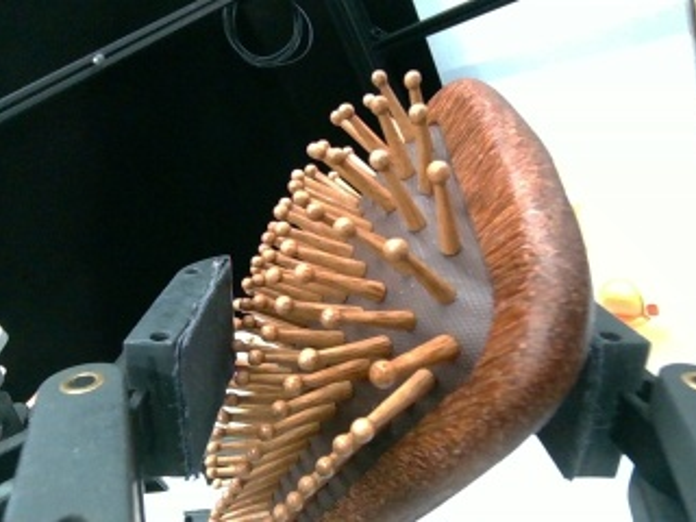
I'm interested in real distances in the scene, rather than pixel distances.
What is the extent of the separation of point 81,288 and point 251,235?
1.618 feet

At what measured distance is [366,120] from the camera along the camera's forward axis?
1.585 meters

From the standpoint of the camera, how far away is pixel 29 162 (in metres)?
1.043

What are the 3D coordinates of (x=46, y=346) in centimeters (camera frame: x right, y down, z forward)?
(-74.9, 21.4, 112.6)

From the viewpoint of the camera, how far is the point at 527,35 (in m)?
1.394

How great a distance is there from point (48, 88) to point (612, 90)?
56.71 inches

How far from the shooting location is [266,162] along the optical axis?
4.719 ft

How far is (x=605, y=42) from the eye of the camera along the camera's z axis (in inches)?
50.32

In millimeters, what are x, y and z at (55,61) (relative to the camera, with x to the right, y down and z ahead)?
(-676, -461, 1045)

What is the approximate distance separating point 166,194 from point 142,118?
20.5cm

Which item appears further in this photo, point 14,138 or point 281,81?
point 281,81

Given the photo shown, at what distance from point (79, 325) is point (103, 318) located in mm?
58

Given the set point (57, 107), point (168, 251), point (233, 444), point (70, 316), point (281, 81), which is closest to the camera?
point (233, 444)

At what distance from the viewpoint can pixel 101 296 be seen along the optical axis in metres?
1.188

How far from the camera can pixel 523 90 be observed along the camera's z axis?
59.21 inches

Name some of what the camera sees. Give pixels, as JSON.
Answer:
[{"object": "ball-ended bristles", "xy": [349, 316]}]

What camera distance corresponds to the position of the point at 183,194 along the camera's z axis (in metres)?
1.291

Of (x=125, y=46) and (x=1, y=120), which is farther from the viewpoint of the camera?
(x=125, y=46)
